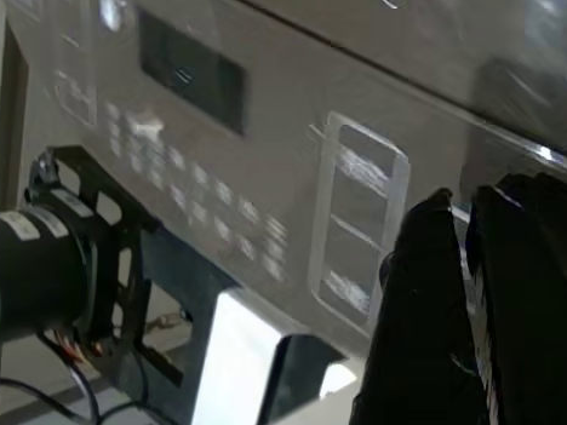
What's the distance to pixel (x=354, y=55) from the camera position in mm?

155

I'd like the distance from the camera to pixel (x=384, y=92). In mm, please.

152

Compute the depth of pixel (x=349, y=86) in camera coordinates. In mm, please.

159

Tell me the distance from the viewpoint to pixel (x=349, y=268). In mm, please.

179

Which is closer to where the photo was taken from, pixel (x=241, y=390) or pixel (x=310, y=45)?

pixel (x=310, y=45)

